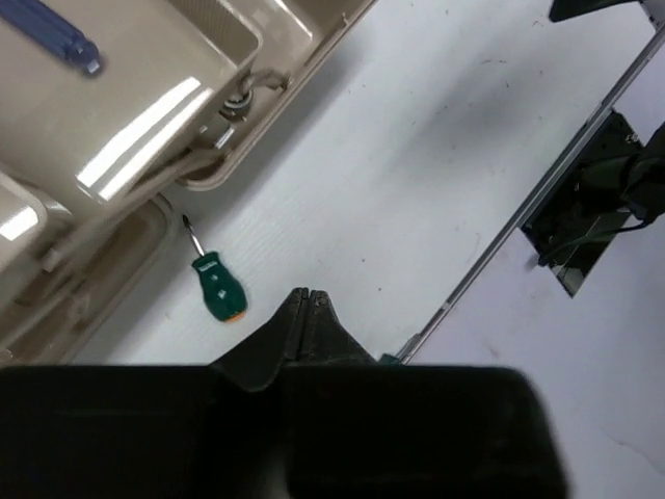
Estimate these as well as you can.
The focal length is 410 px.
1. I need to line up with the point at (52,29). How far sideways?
Centering the tool tip on the point at (52,29) calls for a sideways translation of 130 mm to the left.
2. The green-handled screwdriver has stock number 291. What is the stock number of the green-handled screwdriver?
Its stock number is 291.
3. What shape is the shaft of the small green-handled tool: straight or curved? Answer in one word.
Straight
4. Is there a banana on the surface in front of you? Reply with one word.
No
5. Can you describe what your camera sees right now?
I'm looking down at a white work surface with glossy beige plastic containers along the left side. A small tool with a green handle lies beside them, and the dark tips of my gripper show at the bottom. On the right, past the surface's metal edge, there is a pale floor with a dark opening that has cables in it.
